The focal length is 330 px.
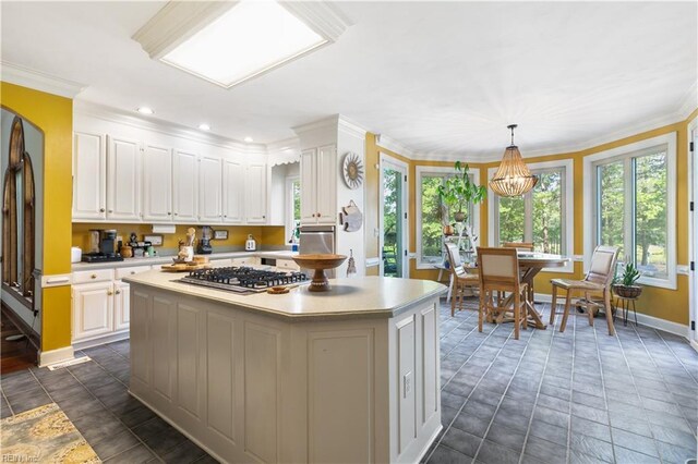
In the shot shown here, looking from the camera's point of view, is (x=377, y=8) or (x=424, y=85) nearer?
(x=377, y=8)

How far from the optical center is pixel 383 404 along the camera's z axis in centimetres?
147

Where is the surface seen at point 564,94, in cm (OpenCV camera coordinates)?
(214, -137, 326)

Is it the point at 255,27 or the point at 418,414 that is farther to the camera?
the point at 255,27

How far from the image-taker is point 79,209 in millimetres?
3414

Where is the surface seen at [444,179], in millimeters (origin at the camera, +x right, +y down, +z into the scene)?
(1736, -962, 5961)

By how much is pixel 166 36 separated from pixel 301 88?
1219 millimetres

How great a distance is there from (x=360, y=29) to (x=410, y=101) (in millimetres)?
1377

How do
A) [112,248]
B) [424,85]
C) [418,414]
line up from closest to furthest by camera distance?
[418,414], [424,85], [112,248]

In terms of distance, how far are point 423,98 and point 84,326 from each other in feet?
13.7

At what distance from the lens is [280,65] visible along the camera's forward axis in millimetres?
2496

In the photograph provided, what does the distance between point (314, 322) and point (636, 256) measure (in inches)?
198

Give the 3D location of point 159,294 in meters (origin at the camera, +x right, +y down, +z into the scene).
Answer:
(-1.26, 0.42, 2.18)

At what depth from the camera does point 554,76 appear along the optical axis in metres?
2.87

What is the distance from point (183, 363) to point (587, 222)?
5.69m

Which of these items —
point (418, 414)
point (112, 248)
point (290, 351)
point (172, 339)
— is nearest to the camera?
point (290, 351)

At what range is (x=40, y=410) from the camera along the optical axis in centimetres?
224

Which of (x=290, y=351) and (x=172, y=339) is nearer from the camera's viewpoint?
(x=290, y=351)

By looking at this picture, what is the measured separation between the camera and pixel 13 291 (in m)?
4.23

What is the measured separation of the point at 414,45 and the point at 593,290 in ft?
11.3

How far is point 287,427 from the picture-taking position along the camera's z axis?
1465 millimetres

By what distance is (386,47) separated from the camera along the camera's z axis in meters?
2.43

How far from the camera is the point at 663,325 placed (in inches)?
156
